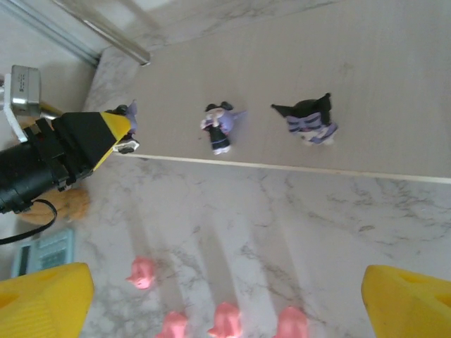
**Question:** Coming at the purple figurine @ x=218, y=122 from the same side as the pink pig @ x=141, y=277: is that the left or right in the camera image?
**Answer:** Left

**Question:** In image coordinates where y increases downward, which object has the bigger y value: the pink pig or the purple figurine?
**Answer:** The pink pig

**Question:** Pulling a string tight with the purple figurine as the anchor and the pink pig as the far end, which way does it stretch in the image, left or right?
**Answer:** Left

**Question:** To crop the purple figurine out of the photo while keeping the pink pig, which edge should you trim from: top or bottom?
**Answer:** Top

